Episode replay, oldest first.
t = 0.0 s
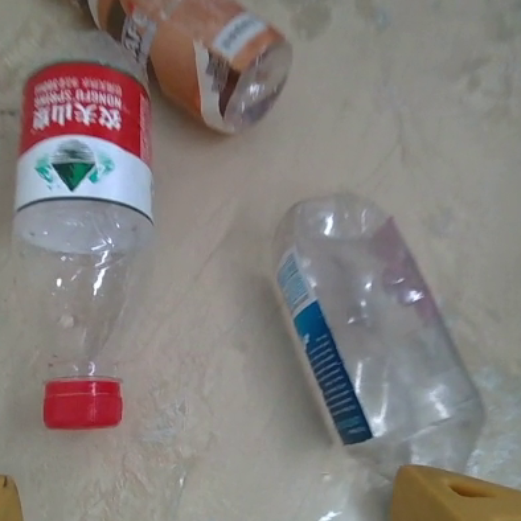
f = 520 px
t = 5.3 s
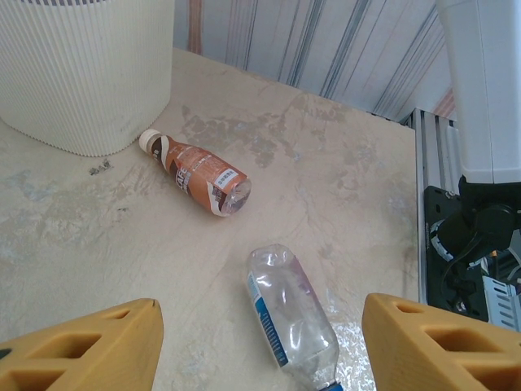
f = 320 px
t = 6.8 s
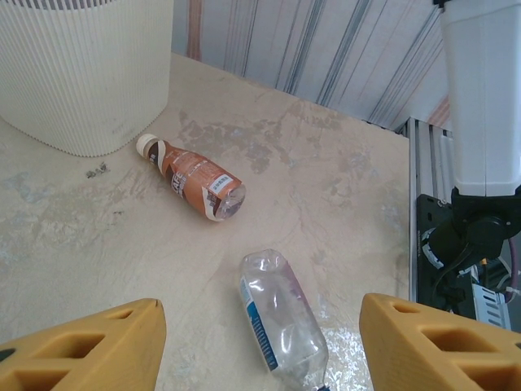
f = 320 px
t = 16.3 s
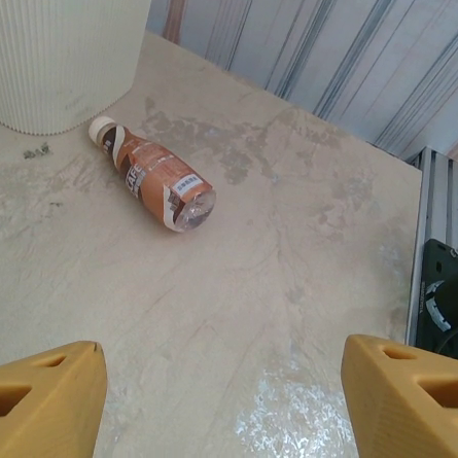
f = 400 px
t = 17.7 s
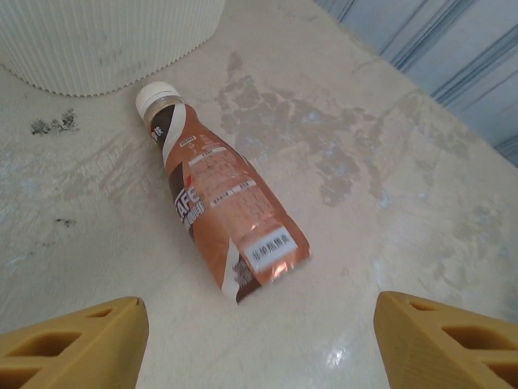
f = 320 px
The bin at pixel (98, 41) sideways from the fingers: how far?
I'd say 10.0cm left.
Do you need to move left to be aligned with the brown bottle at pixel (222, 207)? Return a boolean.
True
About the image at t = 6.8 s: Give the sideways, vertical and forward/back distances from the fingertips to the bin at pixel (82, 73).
That's 17.7cm left, 4.2cm up and 26.3cm forward.
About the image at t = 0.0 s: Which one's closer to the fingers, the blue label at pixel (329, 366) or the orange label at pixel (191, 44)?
The blue label is the closer one.
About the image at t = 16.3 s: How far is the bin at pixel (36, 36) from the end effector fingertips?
About 33.6cm straight-line.
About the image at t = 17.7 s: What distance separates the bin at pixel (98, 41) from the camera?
Depth: 19.4cm.
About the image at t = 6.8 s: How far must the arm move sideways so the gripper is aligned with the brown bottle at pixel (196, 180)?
Just about 7.4cm left.
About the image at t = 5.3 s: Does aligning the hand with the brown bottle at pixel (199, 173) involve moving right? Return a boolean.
False
